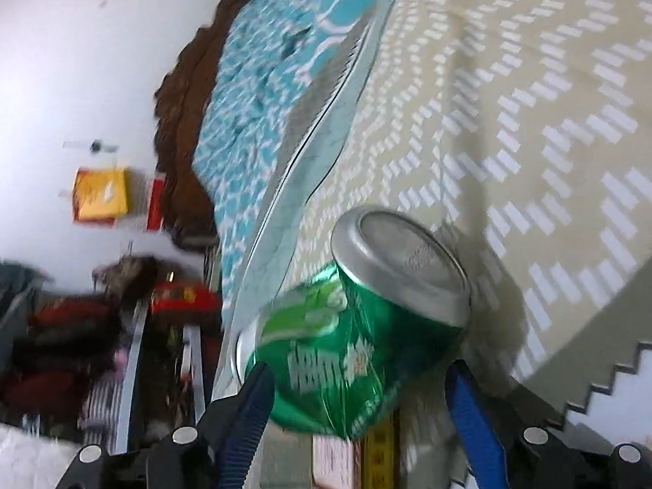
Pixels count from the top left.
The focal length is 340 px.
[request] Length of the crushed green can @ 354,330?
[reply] 9.6 centimeters
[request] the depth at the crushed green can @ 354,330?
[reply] 11.0 centimeters
